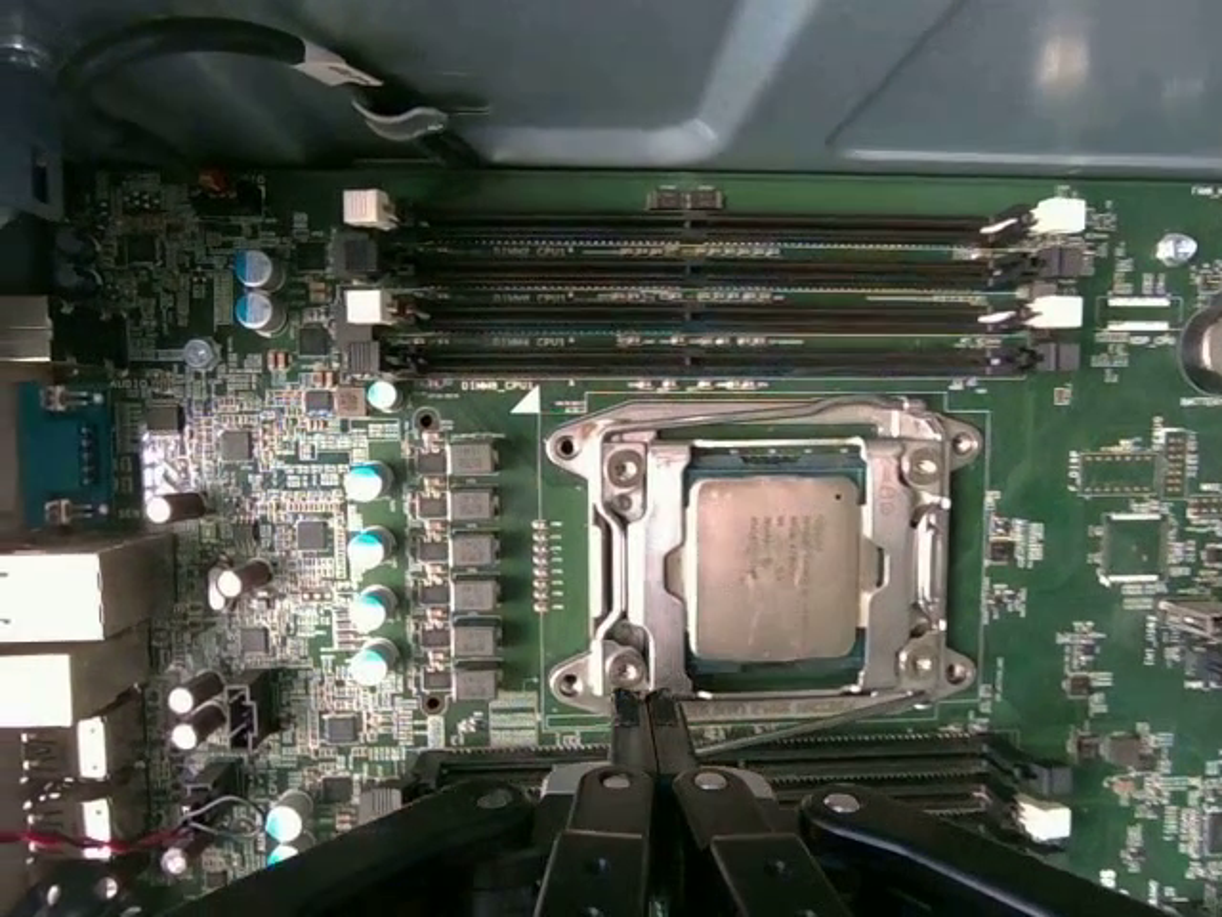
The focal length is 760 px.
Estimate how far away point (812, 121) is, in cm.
15.1
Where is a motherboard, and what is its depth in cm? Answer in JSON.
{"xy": [1127, 440], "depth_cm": 18.6}
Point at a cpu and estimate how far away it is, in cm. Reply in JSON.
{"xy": [774, 570], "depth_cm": 17.5}
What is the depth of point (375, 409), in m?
0.18
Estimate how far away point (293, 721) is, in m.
0.18
